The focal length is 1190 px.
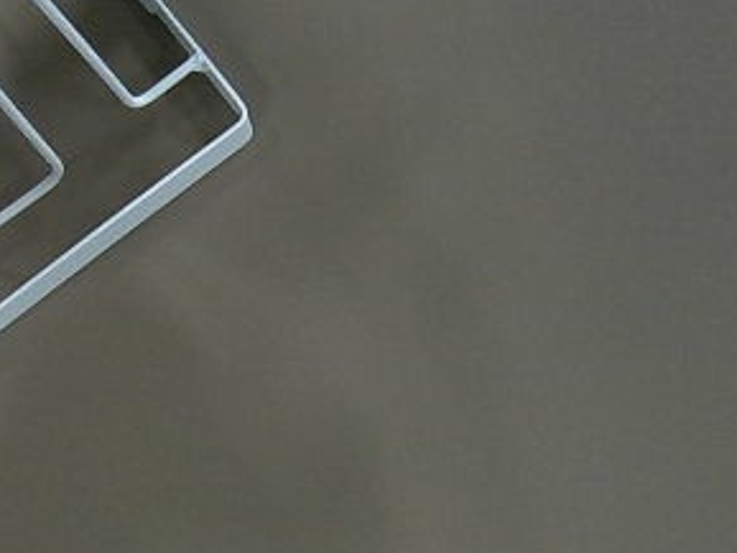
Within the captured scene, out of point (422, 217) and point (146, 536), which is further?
point (422, 217)

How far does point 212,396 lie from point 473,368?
80 millimetres

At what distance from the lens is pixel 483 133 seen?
1.260ft

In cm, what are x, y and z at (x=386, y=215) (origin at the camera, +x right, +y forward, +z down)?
(0.5, 37.7, -1.9)

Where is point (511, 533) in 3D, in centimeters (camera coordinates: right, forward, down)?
(4.3, 35.0, 7.7)

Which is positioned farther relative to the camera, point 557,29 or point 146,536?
point 557,29

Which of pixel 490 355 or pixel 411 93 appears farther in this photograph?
pixel 411 93

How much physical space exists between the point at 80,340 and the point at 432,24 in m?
0.151

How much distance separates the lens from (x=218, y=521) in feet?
1.156

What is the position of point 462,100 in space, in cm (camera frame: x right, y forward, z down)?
(3.0, 38.7, -5.5)

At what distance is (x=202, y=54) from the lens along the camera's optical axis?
38.0cm

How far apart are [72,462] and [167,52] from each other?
0.136 metres

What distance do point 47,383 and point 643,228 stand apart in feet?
0.627

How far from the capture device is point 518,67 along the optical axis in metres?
0.389

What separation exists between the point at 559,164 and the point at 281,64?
0.094 metres

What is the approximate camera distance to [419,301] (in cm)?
37.0

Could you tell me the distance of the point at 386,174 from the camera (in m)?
0.381

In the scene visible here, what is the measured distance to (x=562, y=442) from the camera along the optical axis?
0.357 meters

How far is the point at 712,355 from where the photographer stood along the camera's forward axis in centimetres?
36.3

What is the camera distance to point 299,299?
37.1 cm

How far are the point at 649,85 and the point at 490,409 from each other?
0.115 meters
